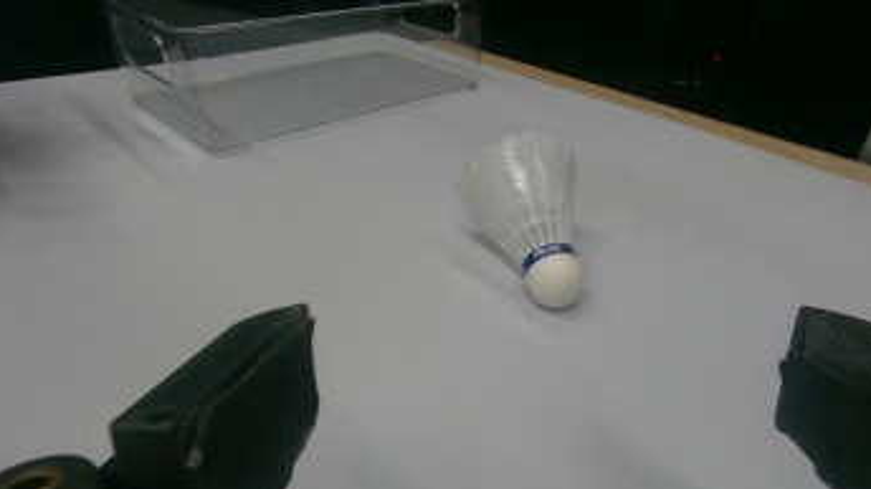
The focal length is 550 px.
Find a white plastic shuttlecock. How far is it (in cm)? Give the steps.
Position in the image: (520, 178)
Edge pixels: (477, 224), (570, 218)
Span in pixels = √((570 − 477)² + (224 − 218)²) = 93 px
True span ≈ 4.6 cm
Distance from the camera = focal length × true span / span in pixels = 550 × 4.6 / 93 = 27.2 cm
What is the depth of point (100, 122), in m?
0.400
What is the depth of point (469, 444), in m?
0.188
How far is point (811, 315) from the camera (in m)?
0.081
